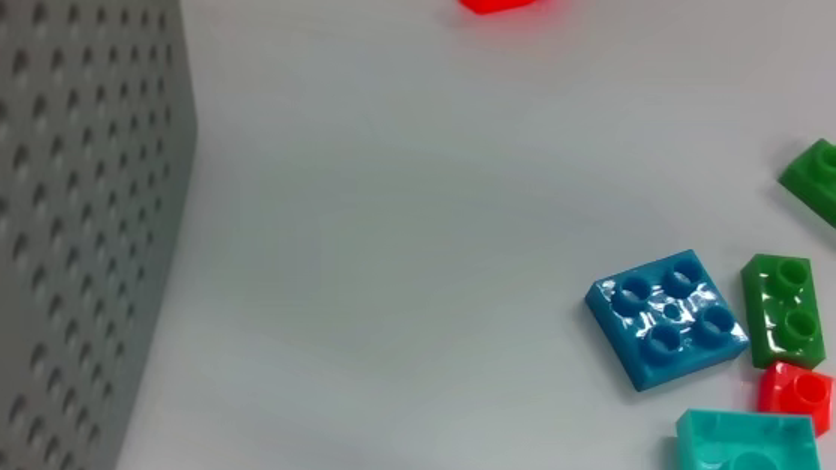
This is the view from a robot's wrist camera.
Operator: Ignore everything else; how wide is the blue block at (664, 316)?
A. 0.008 metres B. 0.033 metres C. 0.017 metres D. 0.004 metres
Robot: B. 0.033 metres
Operator: distance from camera to the blue block at (664, 316)?
A. 0.698 metres B. 0.248 metres C. 1.170 metres D. 0.416 metres
Robot: B. 0.248 metres
